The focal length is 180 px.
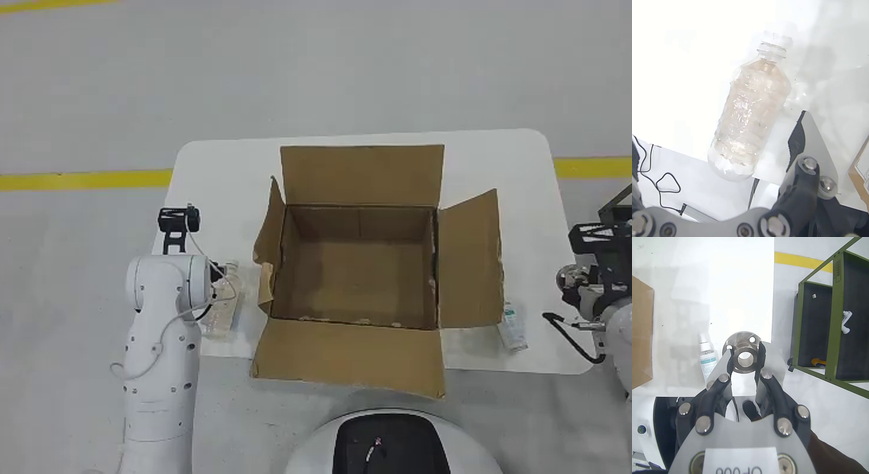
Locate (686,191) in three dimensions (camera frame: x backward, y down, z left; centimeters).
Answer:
(-115.6, 48.2, 41.4)

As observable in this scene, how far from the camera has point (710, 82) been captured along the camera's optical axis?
9.86 inches

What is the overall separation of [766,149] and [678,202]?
1.183 metres

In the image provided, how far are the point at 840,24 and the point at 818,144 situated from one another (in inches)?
6.57

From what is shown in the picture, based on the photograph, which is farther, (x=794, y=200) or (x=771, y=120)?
(x=771, y=120)

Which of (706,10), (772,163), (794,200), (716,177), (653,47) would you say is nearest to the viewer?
(794,200)

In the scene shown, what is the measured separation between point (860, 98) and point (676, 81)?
0.789 feet

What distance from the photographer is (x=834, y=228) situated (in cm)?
8.3

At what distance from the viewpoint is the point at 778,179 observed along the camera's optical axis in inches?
11.89

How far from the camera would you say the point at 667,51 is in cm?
23.8

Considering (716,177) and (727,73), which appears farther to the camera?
(716,177)

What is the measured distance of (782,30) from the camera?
0.717ft

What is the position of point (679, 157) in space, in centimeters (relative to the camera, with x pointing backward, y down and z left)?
(-105.4, 23.9, 42.4)

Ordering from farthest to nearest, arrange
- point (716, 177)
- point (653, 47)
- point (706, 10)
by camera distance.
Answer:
point (716, 177)
point (653, 47)
point (706, 10)

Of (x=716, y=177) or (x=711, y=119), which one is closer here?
(x=711, y=119)

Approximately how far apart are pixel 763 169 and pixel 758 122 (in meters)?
0.093

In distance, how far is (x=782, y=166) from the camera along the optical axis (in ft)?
0.958

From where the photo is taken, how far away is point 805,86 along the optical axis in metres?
0.242

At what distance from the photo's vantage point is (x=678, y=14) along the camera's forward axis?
21.7 cm

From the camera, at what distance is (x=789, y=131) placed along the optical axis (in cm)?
26.9

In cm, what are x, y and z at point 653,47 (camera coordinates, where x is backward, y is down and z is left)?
(-23.6, -10.5, 13.9)

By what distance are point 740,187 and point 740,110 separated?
952mm

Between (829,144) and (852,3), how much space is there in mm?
170
